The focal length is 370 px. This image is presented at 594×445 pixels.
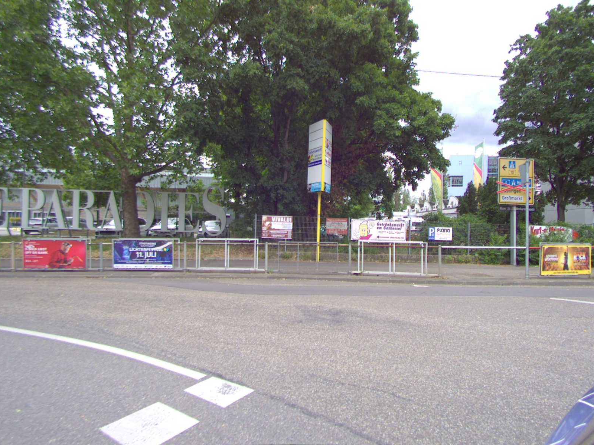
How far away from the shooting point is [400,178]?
20249mm

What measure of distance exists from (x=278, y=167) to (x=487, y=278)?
31.0ft

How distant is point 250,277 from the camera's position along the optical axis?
1087 centimetres

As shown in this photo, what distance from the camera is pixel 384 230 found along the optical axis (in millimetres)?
14730

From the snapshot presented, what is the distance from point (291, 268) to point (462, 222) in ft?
26.2

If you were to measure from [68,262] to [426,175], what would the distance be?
14.7 metres

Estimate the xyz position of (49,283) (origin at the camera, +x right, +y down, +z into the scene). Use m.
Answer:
(-6.29, 1.49, 9.31)

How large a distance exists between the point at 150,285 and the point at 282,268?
14.5 ft

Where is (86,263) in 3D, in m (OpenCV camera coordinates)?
(-6.51, 1.21, 11.38)

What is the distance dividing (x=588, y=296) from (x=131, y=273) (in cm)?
1184

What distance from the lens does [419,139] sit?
14.9 meters

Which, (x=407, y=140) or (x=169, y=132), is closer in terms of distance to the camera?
(x=169, y=132)

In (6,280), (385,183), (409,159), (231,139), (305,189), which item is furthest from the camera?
(385,183)

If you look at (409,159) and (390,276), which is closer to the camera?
(390,276)

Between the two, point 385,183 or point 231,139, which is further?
point 385,183

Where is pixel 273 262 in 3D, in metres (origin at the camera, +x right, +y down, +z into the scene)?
(-0.85, 1.39, 13.26)

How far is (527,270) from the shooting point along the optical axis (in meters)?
12.8

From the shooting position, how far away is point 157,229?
19163 millimetres

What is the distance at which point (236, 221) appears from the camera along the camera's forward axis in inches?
692

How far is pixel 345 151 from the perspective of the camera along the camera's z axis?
15645 millimetres

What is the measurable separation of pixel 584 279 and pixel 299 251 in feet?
30.8

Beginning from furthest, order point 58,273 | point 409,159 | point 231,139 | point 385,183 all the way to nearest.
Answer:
point 385,183 > point 409,159 > point 231,139 > point 58,273

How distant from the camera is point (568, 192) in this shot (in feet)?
61.2
